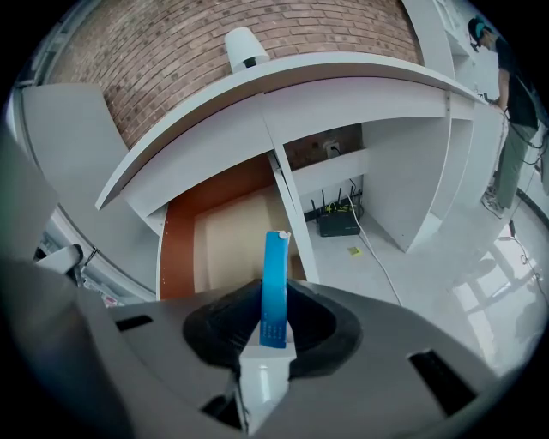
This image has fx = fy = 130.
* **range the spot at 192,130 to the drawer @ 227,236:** 23.3 centimeters
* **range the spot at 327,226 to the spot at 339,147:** 49.3 centimeters
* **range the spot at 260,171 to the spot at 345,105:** 21.1 centimeters
